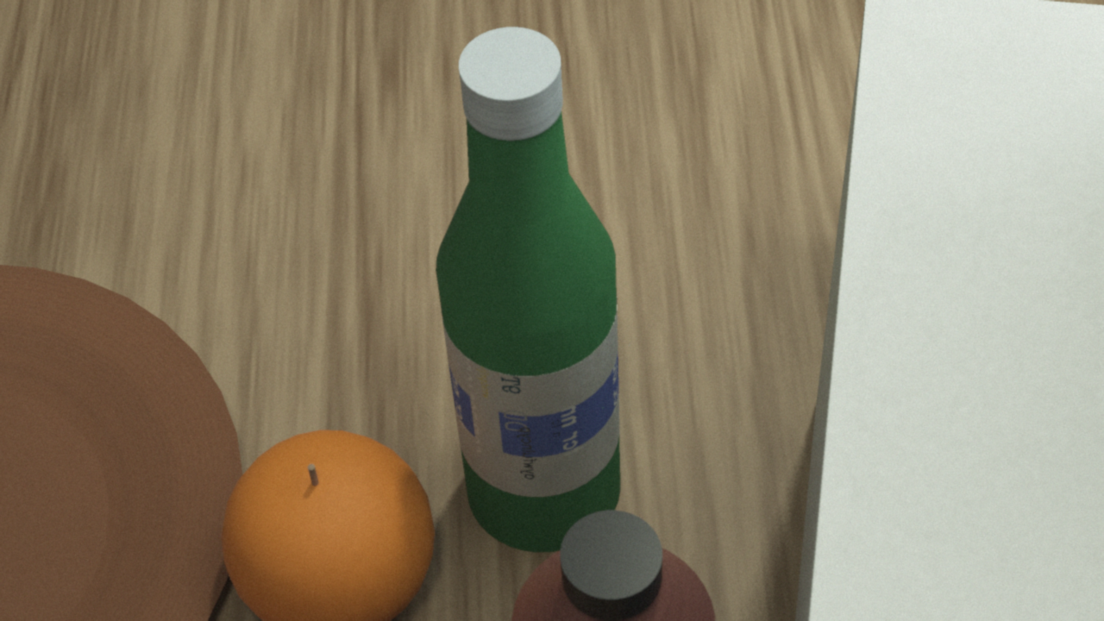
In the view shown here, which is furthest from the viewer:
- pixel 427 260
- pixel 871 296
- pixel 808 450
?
pixel 427 260

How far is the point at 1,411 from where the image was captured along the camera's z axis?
2.527 ft

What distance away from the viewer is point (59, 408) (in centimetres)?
77.0

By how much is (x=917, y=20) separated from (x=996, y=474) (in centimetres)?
16.2

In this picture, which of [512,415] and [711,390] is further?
[711,390]

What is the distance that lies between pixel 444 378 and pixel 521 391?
0.14m

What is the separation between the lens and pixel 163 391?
763mm

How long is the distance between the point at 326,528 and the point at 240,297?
0.18m

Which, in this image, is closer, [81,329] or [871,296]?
[871,296]

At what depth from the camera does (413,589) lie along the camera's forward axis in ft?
2.23

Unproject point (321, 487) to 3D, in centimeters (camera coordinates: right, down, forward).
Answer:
(-8.0, 6.2, 66.3)

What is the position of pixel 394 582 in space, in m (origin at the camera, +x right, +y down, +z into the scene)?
(-0.055, 0.095, 0.668)

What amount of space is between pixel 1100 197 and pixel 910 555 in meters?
0.13

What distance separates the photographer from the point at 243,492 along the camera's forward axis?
674 mm

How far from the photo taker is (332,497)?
66.1cm

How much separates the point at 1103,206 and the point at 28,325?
0.45 m

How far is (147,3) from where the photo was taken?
919mm

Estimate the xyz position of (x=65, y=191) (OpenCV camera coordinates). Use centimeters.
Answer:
(-21.5, -5.3, 84.7)

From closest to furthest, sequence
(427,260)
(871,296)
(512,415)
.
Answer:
(871,296) → (512,415) → (427,260)

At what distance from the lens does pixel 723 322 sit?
0.79 metres

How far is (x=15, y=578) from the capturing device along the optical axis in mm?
723

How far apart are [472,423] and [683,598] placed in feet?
0.41

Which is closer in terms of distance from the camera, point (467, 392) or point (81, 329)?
point (467, 392)
